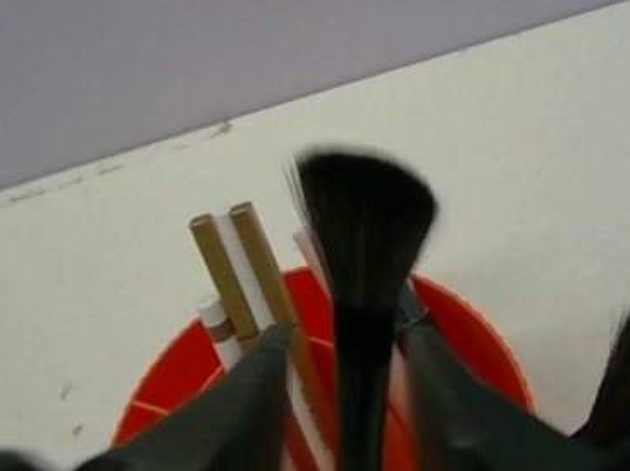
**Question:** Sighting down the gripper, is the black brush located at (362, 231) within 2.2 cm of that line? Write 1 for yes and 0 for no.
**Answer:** 0

